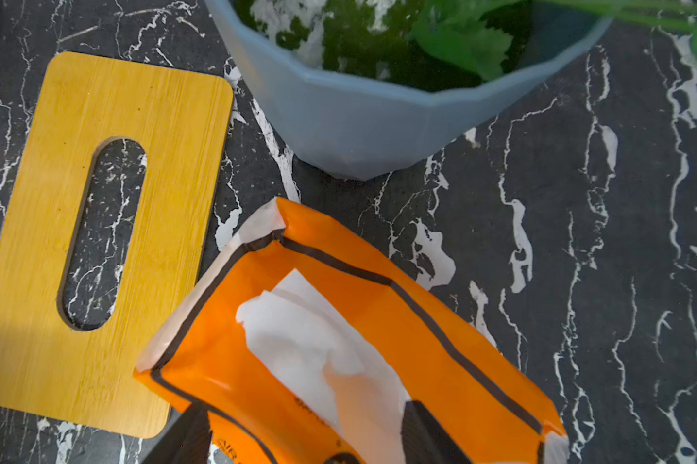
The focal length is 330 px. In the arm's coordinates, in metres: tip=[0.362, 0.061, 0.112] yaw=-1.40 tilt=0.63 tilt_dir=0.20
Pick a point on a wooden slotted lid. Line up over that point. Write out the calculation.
Wooden slotted lid: at (29, 289)
Going straight down, the gripper lands at: (311, 353)
Offset right in the picture ~ -0.172 m
Offset up in the picture ~ 0.033 m
Picture right, in the arm's axes = (cos(yaw), sin(yaw)) = (cos(-1.40), sin(-1.40)) = (0.170, -0.985)
Picture up, in the arm's axes = (-sin(yaw), cos(yaw)) = (0.985, 0.170)
Move = offset right * picture right + offset up * picture up = -0.172 * (0.170, -0.985) + 0.033 * (0.985, 0.170) = (0.003, 0.175) m
New position = tip + move = (0.362, 0.061) + (0.003, 0.175) = (0.365, 0.236) m
Distance to move = sqrt(0.003**2 + 0.175**2) = 0.175 m
Already lined up (within 0.02 m)? 0.175 >= 0.02, so no
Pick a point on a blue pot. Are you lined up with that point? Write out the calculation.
Blue pot: at (357, 116)
Going straight down, the gripper lands at: (311, 353)
Offset right in the picture ~ 0.014 m
Offset up in the picture ~ 0.080 m
Picture right, in the arm's axes = (cos(yaw), sin(yaw)) = (cos(-1.40), sin(-1.40)) = (0.170, -0.985)
Picture up, in the arm's axes = (-sin(yaw), cos(yaw)) = (0.985, 0.170)
Move = offset right * picture right + offset up * picture up = 0.014 * (0.170, -0.985) + 0.080 * (0.985, 0.170) = (0.081, 0.000) m
New position = tip + move = (0.362, 0.061) + (0.081, 0.000) = (0.443, 0.061) m
Distance to move = sqrt(0.081**2 + 0.000**2) = 0.081 m
Lined up (within 0.02 m)? 0.081 >= 0.02, so no
